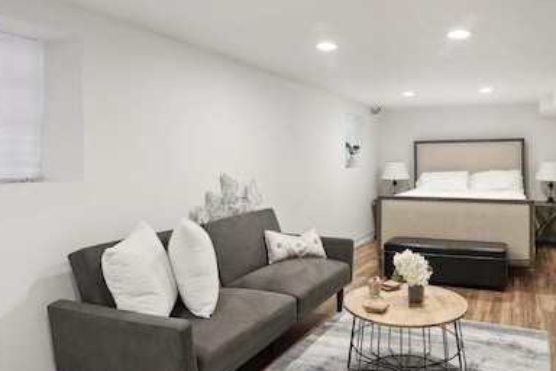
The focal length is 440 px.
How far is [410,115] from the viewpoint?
7.26m

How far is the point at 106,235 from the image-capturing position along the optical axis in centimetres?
292

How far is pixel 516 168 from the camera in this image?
6311 millimetres

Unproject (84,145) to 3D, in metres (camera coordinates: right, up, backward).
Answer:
(-1.09, 0.24, -2.77)

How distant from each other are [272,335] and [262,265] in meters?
1.03

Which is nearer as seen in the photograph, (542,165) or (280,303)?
(280,303)

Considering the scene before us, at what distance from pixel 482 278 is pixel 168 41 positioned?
3.57 m

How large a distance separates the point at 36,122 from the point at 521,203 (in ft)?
14.3

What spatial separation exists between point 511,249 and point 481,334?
1.68 metres

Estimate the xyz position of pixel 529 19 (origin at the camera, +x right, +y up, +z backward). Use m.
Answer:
(1.58, 1.05, -2.52)

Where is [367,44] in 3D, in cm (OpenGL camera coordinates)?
(69, 108, -327)

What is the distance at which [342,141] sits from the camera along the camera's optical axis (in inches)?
236

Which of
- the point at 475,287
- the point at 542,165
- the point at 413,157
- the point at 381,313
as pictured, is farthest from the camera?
the point at 413,157

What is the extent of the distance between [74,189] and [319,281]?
1.71 metres

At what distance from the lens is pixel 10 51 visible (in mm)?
2732

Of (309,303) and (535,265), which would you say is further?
(535,265)

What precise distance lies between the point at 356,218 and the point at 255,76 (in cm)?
309

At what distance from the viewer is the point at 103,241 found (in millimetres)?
2899

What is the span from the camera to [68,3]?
2662 millimetres

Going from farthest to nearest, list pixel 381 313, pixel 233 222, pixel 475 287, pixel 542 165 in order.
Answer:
1. pixel 542 165
2. pixel 475 287
3. pixel 233 222
4. pixel 381 313

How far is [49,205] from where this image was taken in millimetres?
2626

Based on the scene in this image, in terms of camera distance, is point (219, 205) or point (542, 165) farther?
point (542, 165)

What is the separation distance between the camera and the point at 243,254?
3.56m
